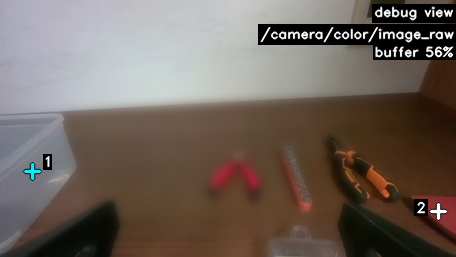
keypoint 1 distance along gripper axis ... 16.7 centimeters
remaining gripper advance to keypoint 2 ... 14.1 centimeters
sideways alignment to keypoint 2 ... right: 25.7 centimeters
